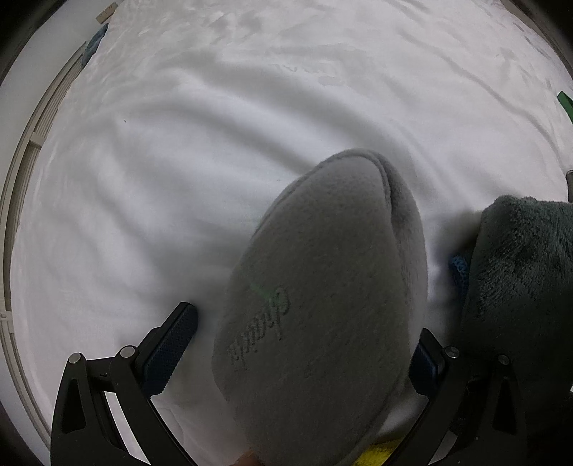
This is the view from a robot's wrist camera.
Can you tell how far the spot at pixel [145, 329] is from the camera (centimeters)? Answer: About 10.1 cm.
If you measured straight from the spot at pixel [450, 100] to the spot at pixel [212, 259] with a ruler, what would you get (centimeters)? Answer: About 16.4 cm.
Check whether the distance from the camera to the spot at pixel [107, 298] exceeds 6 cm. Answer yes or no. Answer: Yes.
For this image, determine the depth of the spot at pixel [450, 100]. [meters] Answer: About 0.084 m.
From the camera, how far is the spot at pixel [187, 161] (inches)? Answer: About 4.1 in.
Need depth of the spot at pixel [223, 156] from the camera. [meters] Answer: About 0.101 m.
